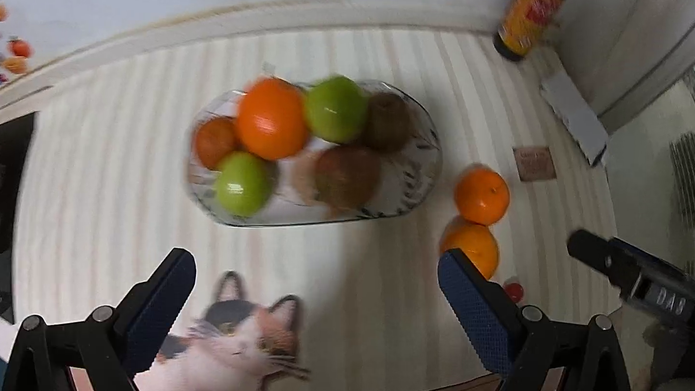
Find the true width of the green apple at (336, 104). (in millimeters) ~55 millimeters
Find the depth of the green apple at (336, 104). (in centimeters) ~25.1 centimeters
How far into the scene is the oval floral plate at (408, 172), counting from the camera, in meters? ~0.310 meters
